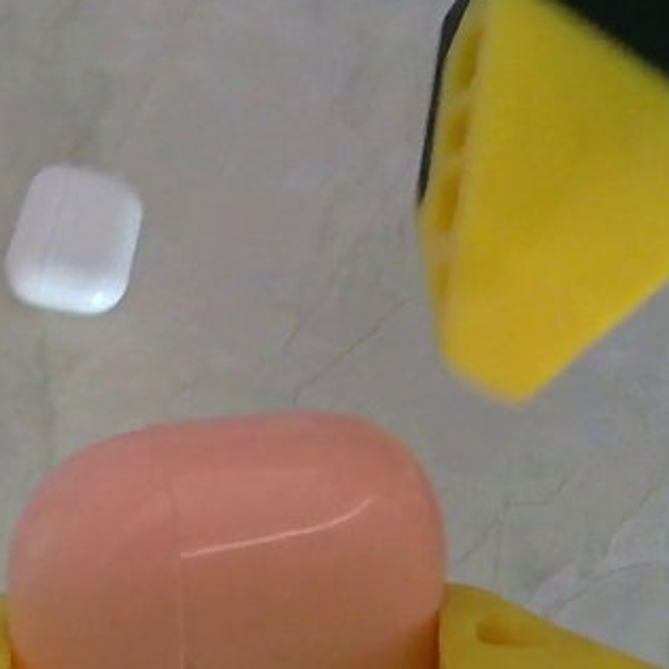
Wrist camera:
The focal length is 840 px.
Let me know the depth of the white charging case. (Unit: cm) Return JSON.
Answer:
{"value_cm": 29.8}
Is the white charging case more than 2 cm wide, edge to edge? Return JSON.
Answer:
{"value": true}
